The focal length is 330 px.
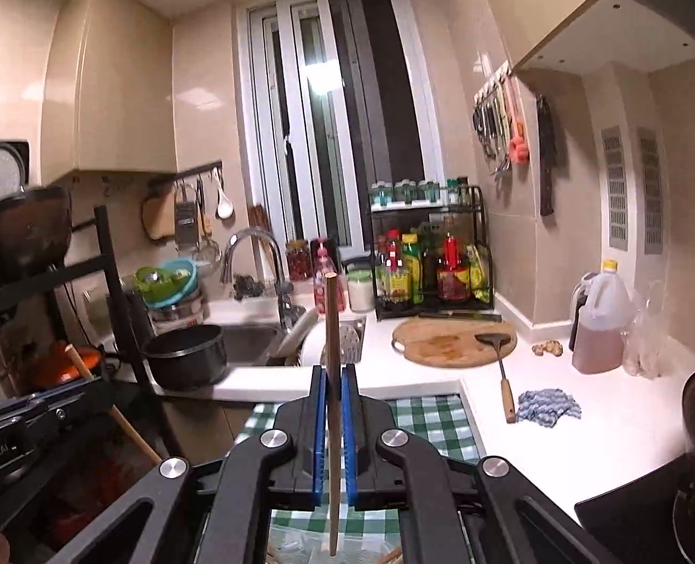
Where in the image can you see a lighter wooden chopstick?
[331, 406]

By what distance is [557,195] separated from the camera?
0.655 meters

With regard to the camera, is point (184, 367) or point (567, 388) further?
point (184, 367)

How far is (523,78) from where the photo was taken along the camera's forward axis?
59.3 cm

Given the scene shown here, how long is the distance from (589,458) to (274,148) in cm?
144.9

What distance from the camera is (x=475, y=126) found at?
3.145 ft

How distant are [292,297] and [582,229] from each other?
0.994 metres

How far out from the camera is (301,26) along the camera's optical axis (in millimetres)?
1119

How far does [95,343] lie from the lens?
0.916 meters

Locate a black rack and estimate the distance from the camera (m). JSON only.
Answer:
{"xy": [121, 310], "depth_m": 0.683}

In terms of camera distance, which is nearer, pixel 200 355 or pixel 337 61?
pixel 200 355

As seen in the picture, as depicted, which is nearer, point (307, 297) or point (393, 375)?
point (393, 375)

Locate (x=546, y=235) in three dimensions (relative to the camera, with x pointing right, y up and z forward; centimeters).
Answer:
(48.5, 11.7, 68.4)

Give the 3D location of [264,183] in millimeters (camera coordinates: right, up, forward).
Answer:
(-352, 428, 1325)

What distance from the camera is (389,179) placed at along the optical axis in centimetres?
124.8

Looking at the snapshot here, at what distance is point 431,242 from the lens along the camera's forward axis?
1112 mm

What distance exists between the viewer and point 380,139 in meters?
1.210

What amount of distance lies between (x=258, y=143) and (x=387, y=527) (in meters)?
1.386

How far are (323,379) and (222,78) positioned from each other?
143.7 centimetres
